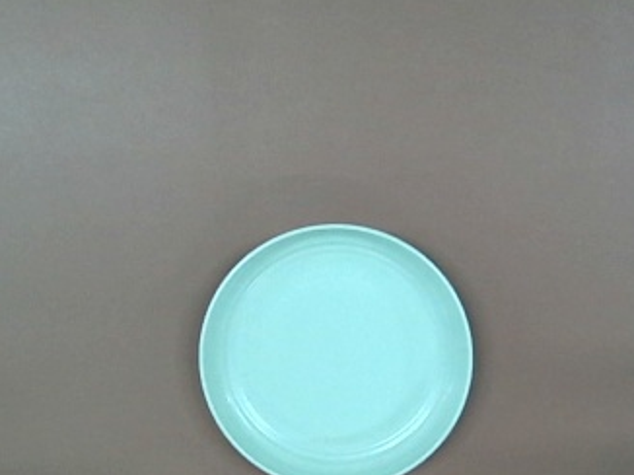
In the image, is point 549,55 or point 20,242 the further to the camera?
point 20,242

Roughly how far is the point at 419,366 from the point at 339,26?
0.827 ft

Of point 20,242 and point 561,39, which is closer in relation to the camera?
point 561,39

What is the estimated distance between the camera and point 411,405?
55.6cm

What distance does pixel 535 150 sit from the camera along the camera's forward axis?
1.795 feet

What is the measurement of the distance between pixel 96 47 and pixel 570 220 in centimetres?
36.4

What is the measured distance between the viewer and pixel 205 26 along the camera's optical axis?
55.9cm

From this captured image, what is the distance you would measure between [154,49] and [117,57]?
0.03m

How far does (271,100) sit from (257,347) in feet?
0.59

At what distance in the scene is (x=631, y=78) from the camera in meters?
0.54

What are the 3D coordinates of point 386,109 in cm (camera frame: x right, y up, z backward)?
(5.1, 9.0, -55.3)

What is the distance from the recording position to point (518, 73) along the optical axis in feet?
1.79

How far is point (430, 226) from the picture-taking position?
556 mm

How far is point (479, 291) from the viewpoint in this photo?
0.56 meters

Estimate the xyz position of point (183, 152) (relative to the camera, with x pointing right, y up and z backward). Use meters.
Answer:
(-0.095, 0.060, -0.566)

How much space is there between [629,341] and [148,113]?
393 mm

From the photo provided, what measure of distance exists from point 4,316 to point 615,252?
1.511 ft

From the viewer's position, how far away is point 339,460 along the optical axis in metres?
0.56

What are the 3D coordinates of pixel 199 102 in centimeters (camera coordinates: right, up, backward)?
(-8.3, 9.5, -56.3)

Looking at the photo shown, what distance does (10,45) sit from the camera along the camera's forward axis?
0.57 metres
